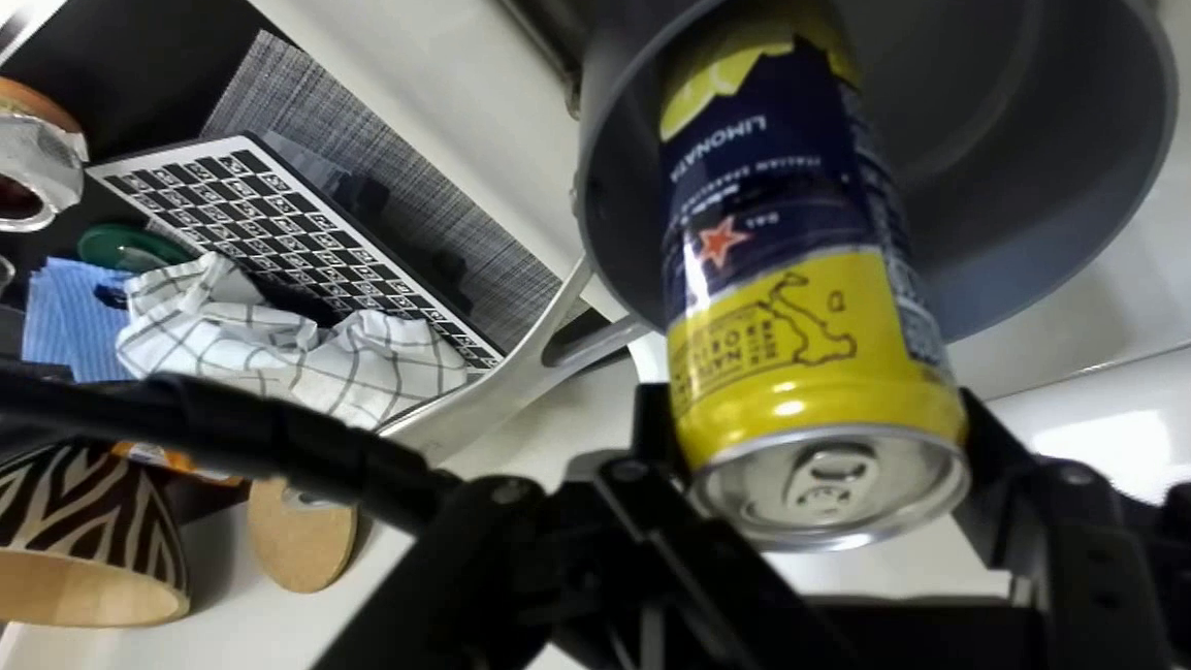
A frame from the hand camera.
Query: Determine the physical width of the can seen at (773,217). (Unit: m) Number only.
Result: 0.051
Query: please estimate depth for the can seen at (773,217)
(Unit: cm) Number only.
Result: 15.2
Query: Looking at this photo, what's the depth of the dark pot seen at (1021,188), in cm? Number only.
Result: 26.4
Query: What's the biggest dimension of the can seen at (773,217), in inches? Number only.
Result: 4.7
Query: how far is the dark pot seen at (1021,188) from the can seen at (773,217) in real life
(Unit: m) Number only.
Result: 0.155
